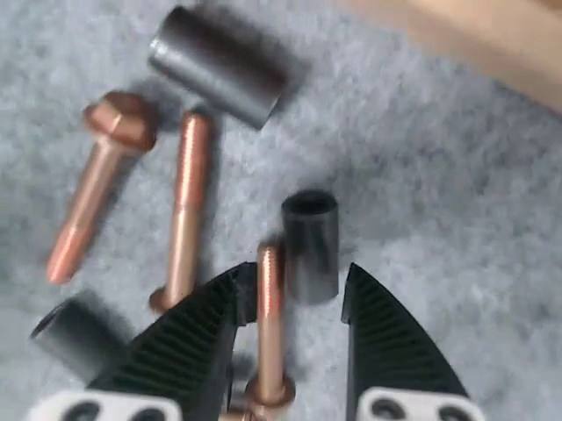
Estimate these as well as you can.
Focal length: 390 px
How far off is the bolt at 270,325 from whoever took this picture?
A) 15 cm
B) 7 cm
A)
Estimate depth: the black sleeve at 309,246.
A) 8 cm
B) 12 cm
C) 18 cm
B)
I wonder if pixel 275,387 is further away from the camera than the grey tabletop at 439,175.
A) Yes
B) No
A)
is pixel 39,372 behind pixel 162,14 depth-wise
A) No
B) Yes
B)
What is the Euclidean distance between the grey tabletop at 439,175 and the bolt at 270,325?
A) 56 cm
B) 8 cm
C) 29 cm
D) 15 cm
B)
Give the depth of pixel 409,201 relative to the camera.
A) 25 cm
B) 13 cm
B)
